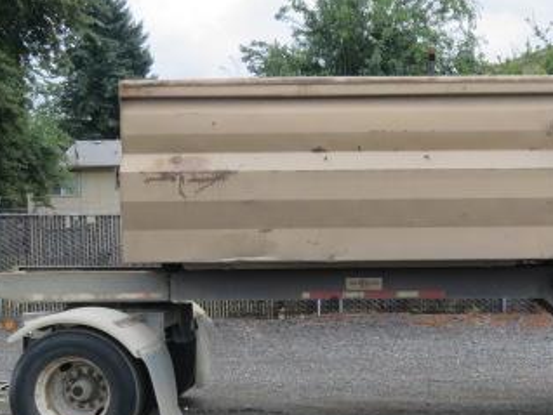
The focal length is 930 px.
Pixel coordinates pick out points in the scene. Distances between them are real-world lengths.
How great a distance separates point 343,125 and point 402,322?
779 centimetres

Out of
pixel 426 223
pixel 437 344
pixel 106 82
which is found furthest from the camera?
pixel 106 82

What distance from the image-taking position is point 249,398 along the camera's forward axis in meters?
9.09

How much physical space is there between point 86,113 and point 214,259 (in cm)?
4533

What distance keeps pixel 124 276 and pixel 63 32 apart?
10.2m

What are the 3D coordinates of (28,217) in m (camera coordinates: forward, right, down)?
(14.90, -3.81, 0.18)

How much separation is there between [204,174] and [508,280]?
8.18ft

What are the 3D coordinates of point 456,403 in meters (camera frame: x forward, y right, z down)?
(8.58, 1.70, 1.86)

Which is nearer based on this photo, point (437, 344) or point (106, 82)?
point (437, 344)

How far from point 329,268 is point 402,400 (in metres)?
2.34

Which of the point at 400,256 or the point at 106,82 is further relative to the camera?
the point at 106,82

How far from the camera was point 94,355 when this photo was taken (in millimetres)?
6900

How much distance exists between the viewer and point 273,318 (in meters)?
14.6

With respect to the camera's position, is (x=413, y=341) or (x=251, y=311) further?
(x=251, y=311)

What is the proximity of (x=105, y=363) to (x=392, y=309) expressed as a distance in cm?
859

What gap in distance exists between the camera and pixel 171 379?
7196mm

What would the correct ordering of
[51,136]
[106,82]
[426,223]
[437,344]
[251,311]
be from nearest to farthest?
[426,223], [437,344], [251,311], [51,136], [106,82]

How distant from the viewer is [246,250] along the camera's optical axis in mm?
6924

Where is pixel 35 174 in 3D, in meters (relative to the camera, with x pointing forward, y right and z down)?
(17.46, -4.33, -0.58)

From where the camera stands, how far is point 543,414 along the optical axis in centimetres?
800

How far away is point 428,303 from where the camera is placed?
14.7m

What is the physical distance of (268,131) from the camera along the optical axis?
686cm

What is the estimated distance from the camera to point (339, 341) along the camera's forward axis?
12666mm
